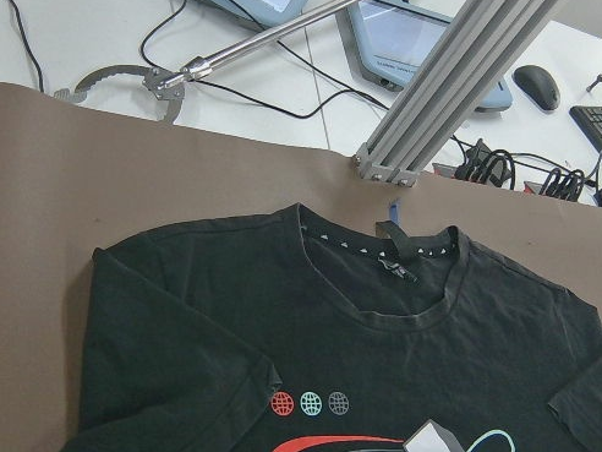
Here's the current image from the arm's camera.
Prompt: Let me know the depth of the spot at (286, 406).
Response: 0.417 m

Prompt: depth of the spot at (364, 67)
Response: 0.882 m

Prompt: Find which of the spot at (523, 221) and the spot at (464, 451) lies farther from the camera.
Response: the spot at (523, 221)

Prompt: Need depth of the collar seen at (388, 266) from the camera.
Response: 0.528 m

Prompt: Guess how far the spot at (258, 23) is from the lens.
Response: 0.818 m

Prompt: In this image, is the spot at (585, 431) over 0.9 m away from the camera?
Response: no

Prompt: What distance separates the spot at (504, 406) from the camera?
Response: 0.493 m

Prompt: Give the 3D distance separating the collar seen at (388, 266) and the spot at (258, 23).
Response: 0.458 m

